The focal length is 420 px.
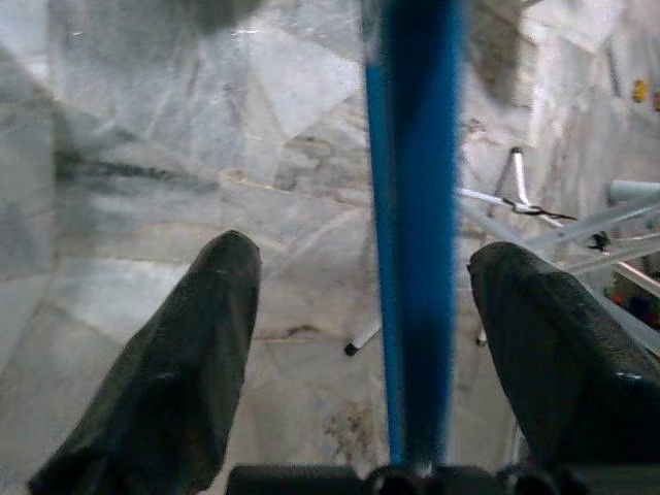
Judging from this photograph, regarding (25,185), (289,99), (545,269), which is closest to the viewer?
(545,269)

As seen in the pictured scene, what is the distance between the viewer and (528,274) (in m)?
0.078

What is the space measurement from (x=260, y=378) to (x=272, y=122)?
524 millimetres

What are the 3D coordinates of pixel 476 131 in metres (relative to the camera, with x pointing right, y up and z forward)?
(0.410, 0.309, 1.160)

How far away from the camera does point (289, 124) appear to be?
33.54 inches

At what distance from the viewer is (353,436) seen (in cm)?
102.8

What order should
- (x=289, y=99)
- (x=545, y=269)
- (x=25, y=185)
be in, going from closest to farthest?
(x=545, y=269)
(x=25, y=185)
(x=289, y=99)

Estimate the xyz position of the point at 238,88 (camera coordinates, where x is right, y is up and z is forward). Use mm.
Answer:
(-170, 291, 789)

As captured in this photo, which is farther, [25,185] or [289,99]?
[289,99]

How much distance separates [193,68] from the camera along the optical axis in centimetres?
74.2

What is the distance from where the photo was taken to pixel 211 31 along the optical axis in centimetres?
75.3

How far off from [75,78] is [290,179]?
0.400 metres

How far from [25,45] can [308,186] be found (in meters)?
0.514

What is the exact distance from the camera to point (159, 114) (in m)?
0.719

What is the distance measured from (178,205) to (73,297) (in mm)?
226

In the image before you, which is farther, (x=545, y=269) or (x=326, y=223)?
(x=326, y=223)

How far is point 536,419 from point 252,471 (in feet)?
0.166

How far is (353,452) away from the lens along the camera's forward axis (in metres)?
1.034

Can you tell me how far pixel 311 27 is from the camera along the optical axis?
2.814 feet

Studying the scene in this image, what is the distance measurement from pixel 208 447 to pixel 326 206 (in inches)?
33.82

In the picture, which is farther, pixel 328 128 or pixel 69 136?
pixel 328 128

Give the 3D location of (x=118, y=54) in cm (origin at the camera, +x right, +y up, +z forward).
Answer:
(-34.1, 30.5, 67.7)

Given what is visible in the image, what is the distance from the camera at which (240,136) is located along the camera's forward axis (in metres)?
0.800
